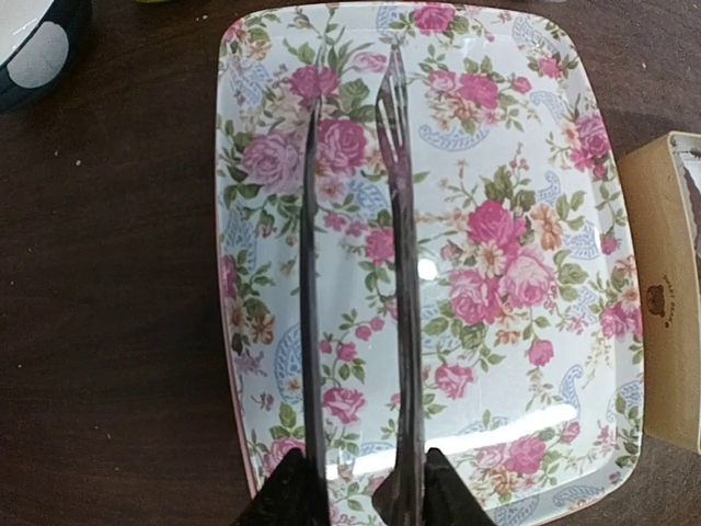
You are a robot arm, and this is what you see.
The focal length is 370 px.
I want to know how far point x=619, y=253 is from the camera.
Approximately 17.4 cm.

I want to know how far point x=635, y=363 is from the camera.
Approximately 16.6 cm.

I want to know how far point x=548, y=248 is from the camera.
Approximately 17.8 cm.

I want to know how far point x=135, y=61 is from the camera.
Approximately 17.8 cm.

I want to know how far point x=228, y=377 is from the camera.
Approximately 16.8 cm.

